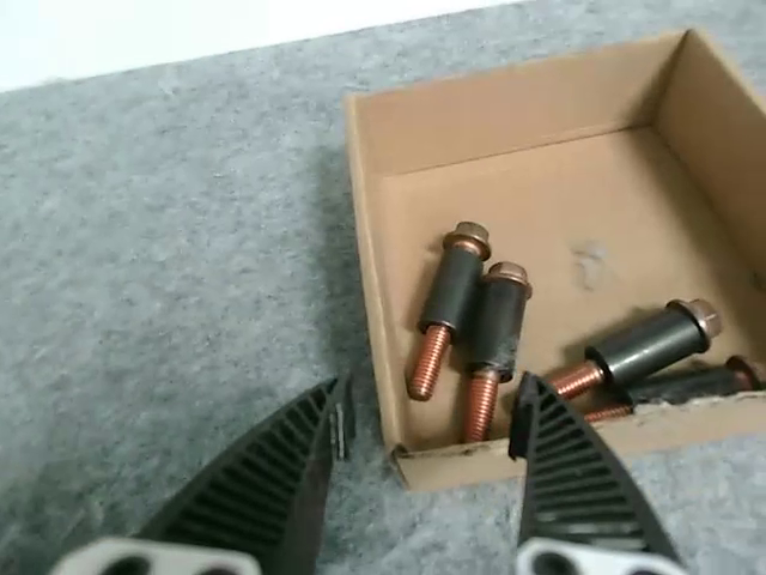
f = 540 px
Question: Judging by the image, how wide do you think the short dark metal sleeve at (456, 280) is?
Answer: 1.7 centimeters

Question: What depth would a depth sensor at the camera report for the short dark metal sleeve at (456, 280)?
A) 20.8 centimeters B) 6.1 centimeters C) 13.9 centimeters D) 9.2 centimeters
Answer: A

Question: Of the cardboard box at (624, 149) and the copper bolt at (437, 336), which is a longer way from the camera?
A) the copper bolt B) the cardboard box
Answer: B

